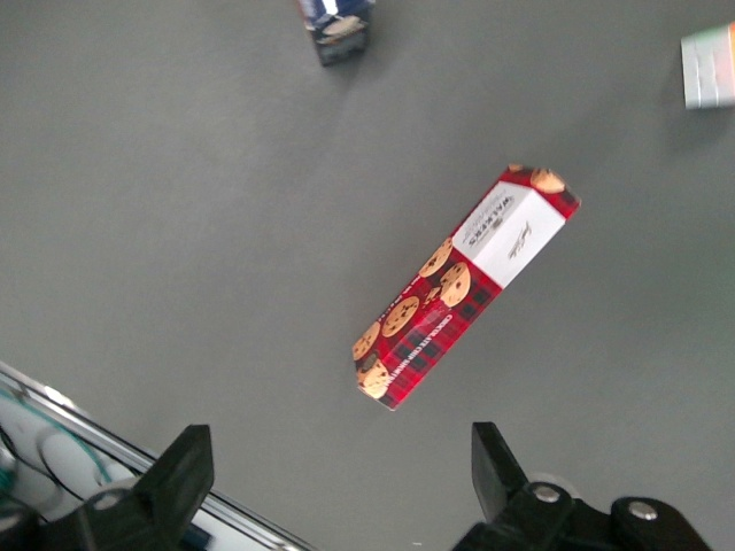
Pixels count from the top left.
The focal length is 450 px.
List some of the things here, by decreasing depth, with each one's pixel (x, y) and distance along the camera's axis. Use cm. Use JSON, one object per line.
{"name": "white box", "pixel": [708, 56], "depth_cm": 38.3}
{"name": "red cookie box", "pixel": [523, 210], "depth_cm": 35.0}

